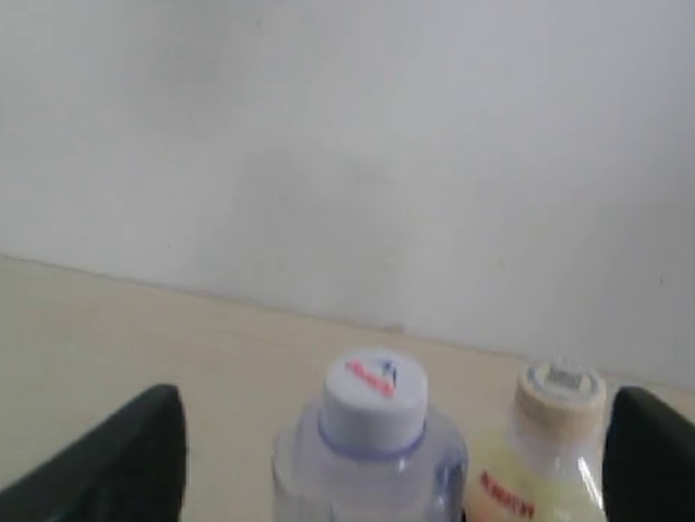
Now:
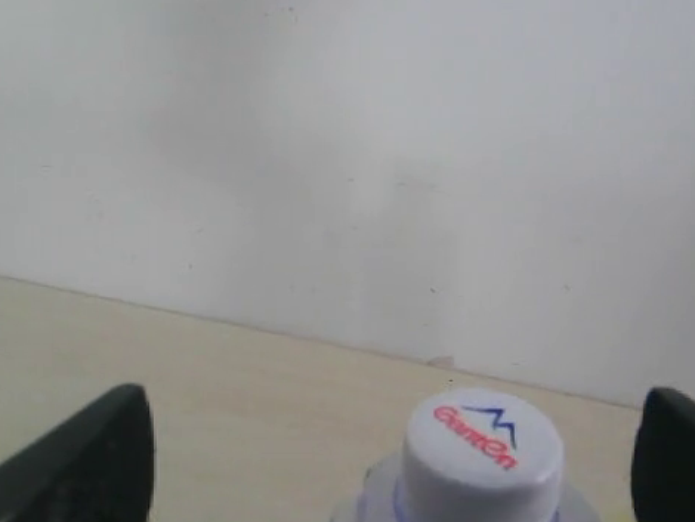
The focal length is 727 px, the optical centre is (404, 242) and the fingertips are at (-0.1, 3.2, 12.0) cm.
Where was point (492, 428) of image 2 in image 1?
[382, 374]
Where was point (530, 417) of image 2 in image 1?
[408, 367]
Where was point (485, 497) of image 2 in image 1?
[373, 416]
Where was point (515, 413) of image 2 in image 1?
[398, 365]
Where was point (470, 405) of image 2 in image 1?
[370, 360]
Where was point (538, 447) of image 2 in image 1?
[410, 385]
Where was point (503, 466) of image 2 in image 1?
[385, 397]
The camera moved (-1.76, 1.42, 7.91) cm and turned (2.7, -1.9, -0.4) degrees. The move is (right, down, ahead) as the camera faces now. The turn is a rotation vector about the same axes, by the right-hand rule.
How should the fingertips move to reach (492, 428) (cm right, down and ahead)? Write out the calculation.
Match in image 1: (382, 374)
Lens distortion: small
With the camera's turn undone = (382, 374) rotated by (-2.7, 1.9, 0.4) degrees = (405, 410)
Parallax in x = 405 - 492 = -87 px
Pixels from centre = 405 - 404 = 1 px
Depth = (focal length * move right - pixels from centre * move ahead) / parallax = (727 * (-1.76) - 1 * 7.91) / (-87) = (-1279.52 - 7.91) / (-87) = -1287.43 / (-87) = 14.8 cm
Right of the camera = (x - centre x) * depth / focal length = (492 - 404) * 14.8 / 727 = 1.8 cm
Down from the camera = (y - centre y) * depth / focal length = (428 - 242) * 14.8 / 727 = 3.8 cm
Offset = (right, down, depth) - fingertips = (1.8, 3.8, 14.8) - (-0.1, 3.2, 12.0) = (1.9, 0.6, 2.8) cm
Between the fingers? no
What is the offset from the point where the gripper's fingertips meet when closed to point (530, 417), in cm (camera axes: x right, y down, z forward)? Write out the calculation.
Match in image 1: (408, 367)
Lens distortion: small
With the camera's turn undone = (408, 367) rotated by (-2.7, 1.9, 0.4) degrees = (431, 403)
Parallax in x = 431 - 530 = -99 px
Pixels from centre = 431 - 404 = 27 px
Depth = (focal length * move right - pixels from centre * move ahead) / parallax = (727 * (-1.76) - 27 * 7.91) / (-99) = (-1279.52 - 213.57) / (-99) = -1493.09 / (-99) = 15.1 cm
Right of the camera = (x - centre x) * depth / focal length = (530 - 404) * 15.1 / 727 = 2.6 cm
Down from the camera = (y - centre y) * depth / focal length = (417 - 242) * 15.1 / 727 = 3.6 cm
Offset = (right, down, depth) - fingertips = (2.6, 3.6, 15.1) - (-0.1, 3.2, 12.0) = (2.7, 0.4, 3.1) cm
Between the fingers? no
